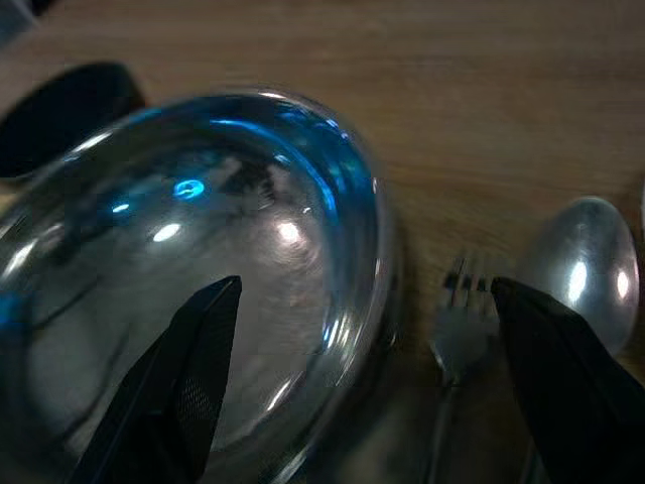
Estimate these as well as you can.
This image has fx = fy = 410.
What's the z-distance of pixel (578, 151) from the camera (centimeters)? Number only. 17.9
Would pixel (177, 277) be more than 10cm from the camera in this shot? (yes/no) Yes
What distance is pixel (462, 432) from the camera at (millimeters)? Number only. 122
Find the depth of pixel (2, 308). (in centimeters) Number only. 17.3
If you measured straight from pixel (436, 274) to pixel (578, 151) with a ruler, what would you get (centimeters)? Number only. 8.8
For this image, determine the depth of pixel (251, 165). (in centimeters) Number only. 18.5
